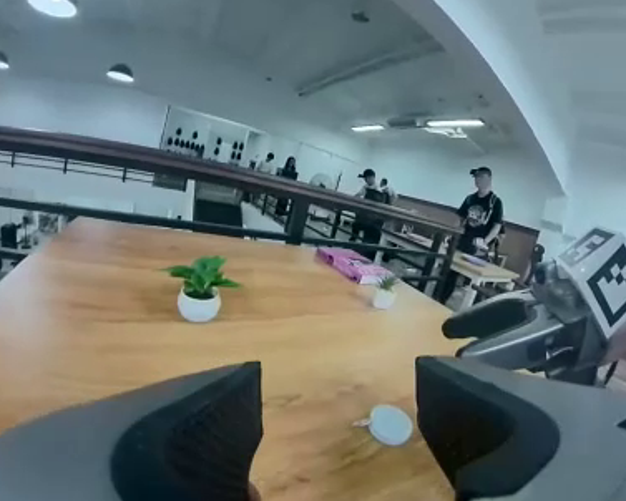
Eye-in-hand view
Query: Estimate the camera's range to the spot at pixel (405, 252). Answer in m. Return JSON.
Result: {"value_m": 1.467}
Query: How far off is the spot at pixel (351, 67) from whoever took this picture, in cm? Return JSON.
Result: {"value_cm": 401.1}
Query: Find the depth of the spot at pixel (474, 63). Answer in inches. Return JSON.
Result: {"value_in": 49.5}
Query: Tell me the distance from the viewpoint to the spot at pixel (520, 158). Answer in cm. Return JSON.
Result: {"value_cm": 397.1}
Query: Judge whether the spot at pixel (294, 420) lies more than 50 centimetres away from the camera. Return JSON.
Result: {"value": false}
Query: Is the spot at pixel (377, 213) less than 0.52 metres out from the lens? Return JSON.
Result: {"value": false}
